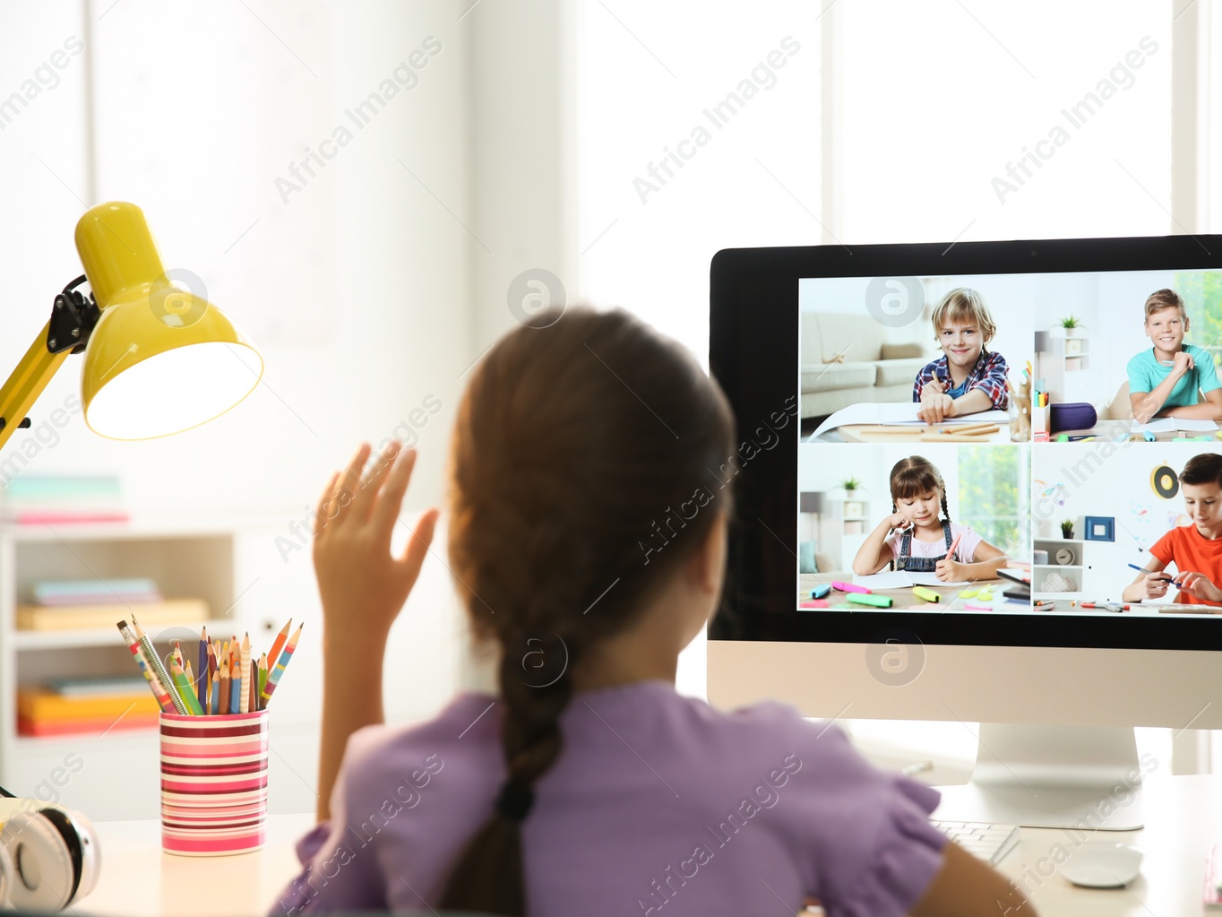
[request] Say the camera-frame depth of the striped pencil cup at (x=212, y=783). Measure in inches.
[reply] roughly 63.4 in
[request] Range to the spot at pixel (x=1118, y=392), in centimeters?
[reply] roughly 162.3 cm
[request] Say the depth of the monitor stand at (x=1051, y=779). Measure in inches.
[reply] roughly 66.6 in
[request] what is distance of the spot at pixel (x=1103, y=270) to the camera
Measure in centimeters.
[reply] roughly 163.1 cm
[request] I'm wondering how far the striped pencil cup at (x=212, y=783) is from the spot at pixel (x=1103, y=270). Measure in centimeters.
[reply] roughly 87.8 cm
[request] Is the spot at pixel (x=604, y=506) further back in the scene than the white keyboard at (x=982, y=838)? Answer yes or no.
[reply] no
